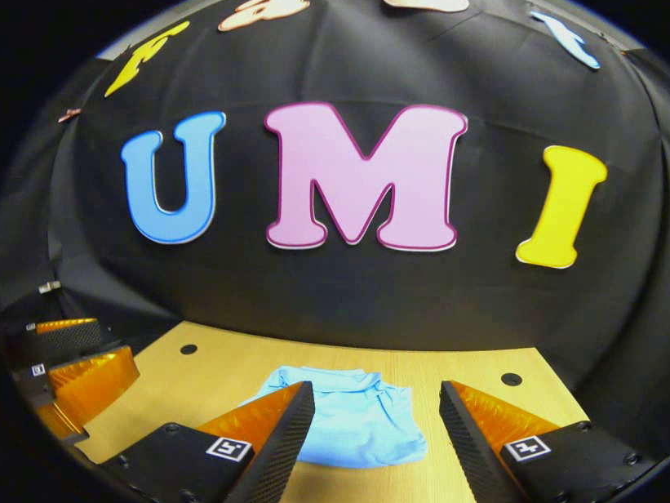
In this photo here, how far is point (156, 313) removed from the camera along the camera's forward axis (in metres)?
0.72

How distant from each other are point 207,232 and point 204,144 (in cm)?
21.5

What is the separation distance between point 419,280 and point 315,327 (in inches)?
11.70

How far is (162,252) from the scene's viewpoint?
23.71 inches

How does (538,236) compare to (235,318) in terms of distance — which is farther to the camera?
(235,318)

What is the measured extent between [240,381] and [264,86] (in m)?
0.69

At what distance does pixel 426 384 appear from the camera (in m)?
0.48

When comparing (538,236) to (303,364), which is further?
(303,364)

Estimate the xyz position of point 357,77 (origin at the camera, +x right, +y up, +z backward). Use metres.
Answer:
(0.024, 0.357, -0.372)

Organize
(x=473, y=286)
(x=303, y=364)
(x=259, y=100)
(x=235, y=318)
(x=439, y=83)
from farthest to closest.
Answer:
(x=235, y=318), (x=303, y=364), (x=473, y=286), (x=259, y=100), (x=439, y=83)

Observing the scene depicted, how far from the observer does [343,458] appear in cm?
29.3

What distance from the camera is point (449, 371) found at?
1.672ft

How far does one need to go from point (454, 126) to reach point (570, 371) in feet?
2.68

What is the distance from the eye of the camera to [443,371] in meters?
0.51

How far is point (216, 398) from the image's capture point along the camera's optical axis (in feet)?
1.43

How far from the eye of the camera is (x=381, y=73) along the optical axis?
36.2 centimetres

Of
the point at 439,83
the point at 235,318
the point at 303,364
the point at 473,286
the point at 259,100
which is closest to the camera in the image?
the point at 439,83

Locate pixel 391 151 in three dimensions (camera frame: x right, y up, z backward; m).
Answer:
(0.090, 0.197, -0.415)

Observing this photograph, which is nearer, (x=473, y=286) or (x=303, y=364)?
(x=473, y=286)

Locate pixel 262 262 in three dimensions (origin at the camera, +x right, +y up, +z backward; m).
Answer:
(-0.156, -0.025, -0.546)

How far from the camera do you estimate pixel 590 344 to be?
0.42 metres

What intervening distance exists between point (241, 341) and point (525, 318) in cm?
76.4

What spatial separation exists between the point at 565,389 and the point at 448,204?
55.7cm
